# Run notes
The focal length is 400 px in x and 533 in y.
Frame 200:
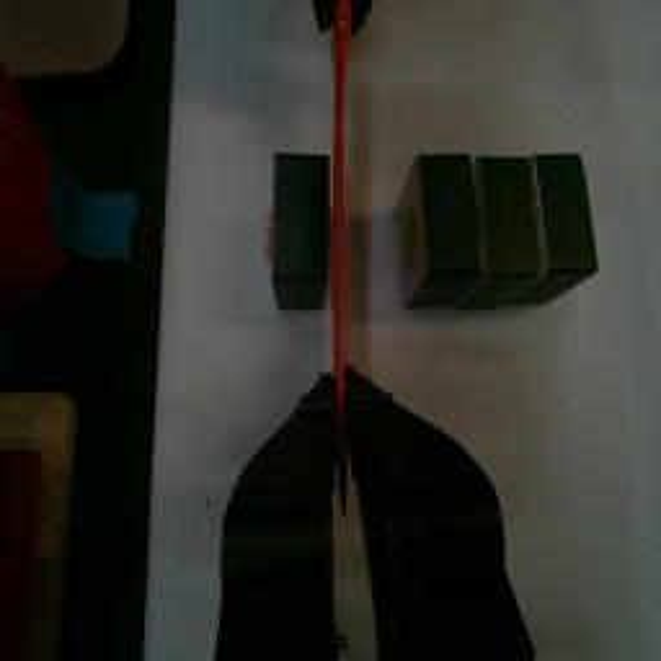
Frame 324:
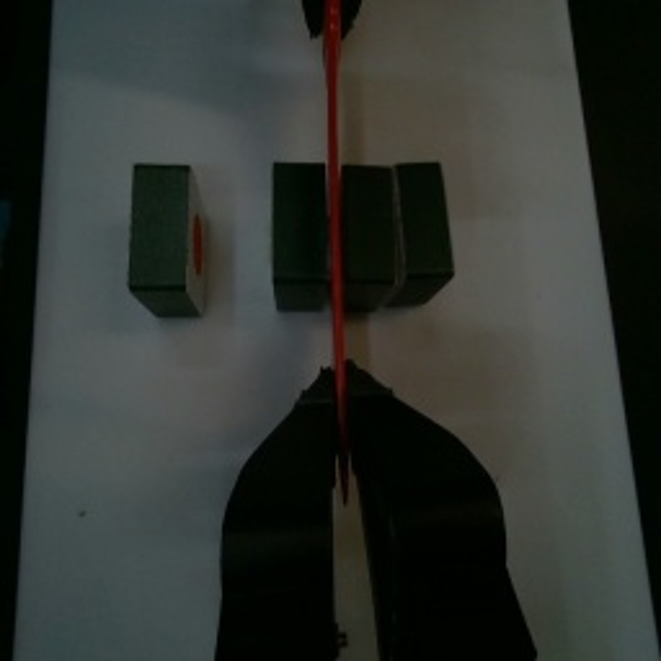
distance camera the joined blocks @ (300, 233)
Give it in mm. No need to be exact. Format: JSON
{"value_mm": 131}

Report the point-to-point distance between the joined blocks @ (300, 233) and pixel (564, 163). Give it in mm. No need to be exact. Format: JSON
{"value_mm": 135}

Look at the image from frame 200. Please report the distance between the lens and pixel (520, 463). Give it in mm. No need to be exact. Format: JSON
{"value_mm": 144}

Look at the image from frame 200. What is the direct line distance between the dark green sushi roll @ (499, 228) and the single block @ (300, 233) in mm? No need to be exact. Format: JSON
{"value_mm": 62}

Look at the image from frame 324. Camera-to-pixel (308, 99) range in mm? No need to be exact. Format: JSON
{"value_mm": 179}

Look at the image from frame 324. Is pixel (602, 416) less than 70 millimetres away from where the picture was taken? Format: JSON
{"value": false}

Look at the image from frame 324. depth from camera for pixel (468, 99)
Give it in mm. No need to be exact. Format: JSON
{"value_mm": 186}

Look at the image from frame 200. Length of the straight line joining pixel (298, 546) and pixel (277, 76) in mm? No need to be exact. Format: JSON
{"value_mm": 149}

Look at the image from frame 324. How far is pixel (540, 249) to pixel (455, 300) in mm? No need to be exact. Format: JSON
{"value_mm": 45}

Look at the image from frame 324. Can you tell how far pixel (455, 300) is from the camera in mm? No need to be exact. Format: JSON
{"value_mm": 169}

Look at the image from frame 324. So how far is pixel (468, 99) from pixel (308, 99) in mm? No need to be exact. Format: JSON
{"value_mm": 75}

